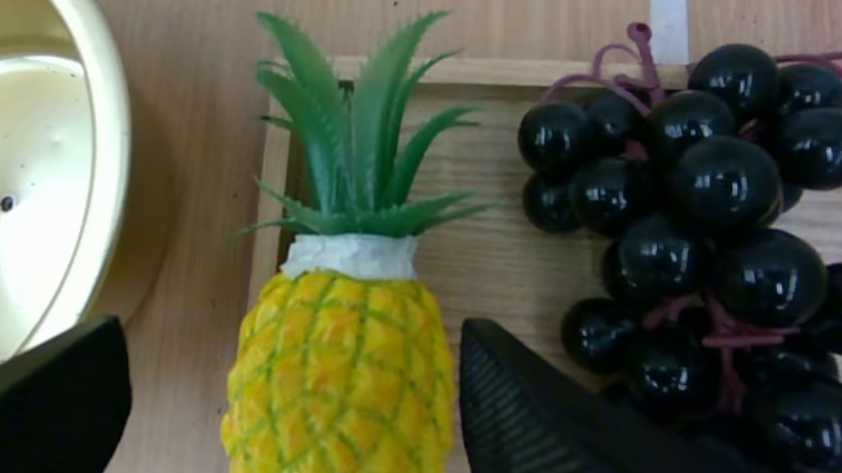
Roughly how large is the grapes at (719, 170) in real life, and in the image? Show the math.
Real span ≈ 2.1 cm
Edges: (711, 137), (734, 231)
Span in the image = √((734 - 711)² + (231 - 137)²) = 97 px
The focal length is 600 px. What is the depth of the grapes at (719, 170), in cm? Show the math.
Distance from the camera = focal length · real span / span in the image = 600 · 2.1 / 97 = 13.0 cm
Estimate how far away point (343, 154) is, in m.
0.149
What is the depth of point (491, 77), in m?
0.184
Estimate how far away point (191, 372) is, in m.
0.206
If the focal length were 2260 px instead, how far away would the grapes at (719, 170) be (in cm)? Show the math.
Distance from the camera = focal length · real span / span in the image = 2260 · 2.1 / 97 = 48.9 cm
